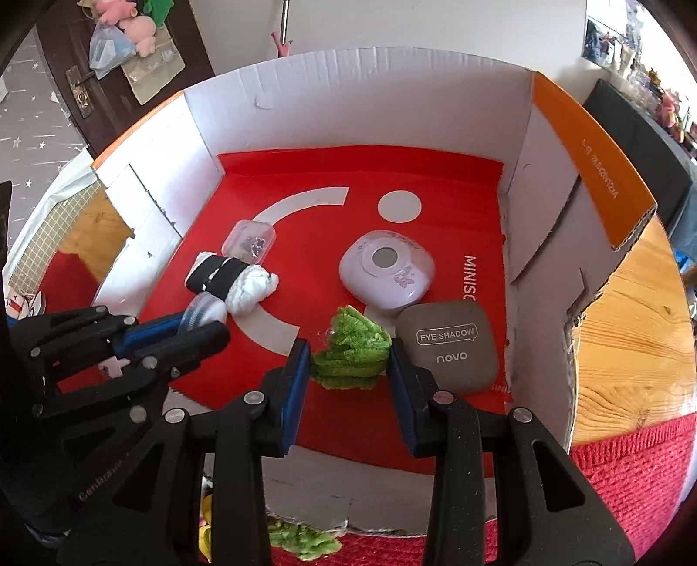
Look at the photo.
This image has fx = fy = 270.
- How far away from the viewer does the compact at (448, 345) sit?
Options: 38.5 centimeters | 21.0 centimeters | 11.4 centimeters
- 11.4 centimeters
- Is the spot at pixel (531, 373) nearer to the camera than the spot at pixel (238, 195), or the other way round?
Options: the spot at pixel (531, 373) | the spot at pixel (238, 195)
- the spot at pixel (531, 373)
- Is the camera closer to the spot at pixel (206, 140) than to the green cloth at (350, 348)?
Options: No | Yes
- No
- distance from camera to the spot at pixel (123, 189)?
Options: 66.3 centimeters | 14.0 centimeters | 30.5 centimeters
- 14.0 centimeters
